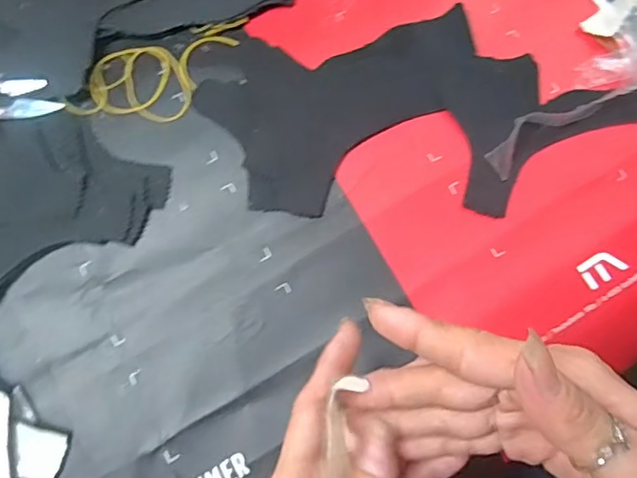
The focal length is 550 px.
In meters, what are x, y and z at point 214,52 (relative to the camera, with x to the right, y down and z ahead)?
(-0.069, -0.126, 0.363)

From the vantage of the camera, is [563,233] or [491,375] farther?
[563,233]

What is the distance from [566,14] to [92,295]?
1.177 ft

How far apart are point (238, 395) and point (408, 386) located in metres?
0.133

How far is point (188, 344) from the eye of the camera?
339 mm

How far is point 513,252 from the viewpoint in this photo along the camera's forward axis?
0.335m

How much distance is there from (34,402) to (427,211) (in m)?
0.249

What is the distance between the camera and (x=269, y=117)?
0.351 m

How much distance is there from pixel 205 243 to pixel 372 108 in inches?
5.35

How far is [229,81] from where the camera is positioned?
357 millimetres

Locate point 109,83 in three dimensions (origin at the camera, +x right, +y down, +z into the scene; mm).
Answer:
(-135, -102, 361)

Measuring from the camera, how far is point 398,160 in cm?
34.9

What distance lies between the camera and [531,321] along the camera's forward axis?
32.8cm

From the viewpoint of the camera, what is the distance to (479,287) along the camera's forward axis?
33.4 cm

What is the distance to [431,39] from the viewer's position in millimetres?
355

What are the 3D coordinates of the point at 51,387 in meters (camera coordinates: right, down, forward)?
(-0.148, 0.080, 0.334)

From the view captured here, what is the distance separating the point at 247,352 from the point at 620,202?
24.6 centimetres

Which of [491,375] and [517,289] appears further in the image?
[517,289]

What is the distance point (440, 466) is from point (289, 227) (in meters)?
0.157

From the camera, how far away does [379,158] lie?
1.147 ft

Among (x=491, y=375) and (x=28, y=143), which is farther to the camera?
(x=28, y=143)
